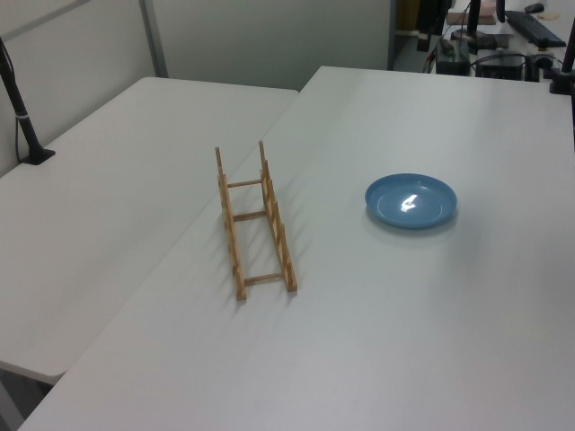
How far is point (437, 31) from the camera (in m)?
1.085
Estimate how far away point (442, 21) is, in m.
1.070
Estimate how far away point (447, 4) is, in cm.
103.0
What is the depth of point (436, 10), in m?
0.993
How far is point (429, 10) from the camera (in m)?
0.957
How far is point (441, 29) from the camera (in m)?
1.079
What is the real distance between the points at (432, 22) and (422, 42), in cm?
3.8
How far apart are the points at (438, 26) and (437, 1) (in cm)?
11.0
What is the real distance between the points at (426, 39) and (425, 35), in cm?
0.7
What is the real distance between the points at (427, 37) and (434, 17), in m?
0.035
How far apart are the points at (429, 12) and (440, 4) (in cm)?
4.6
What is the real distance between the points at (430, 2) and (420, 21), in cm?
5.0
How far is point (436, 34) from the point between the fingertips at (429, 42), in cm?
4.3
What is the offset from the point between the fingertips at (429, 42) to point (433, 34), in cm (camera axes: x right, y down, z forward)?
1.5, -2.6, 3.1
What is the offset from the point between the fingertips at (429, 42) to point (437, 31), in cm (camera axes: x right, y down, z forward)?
2.1, -2.9, 2.5
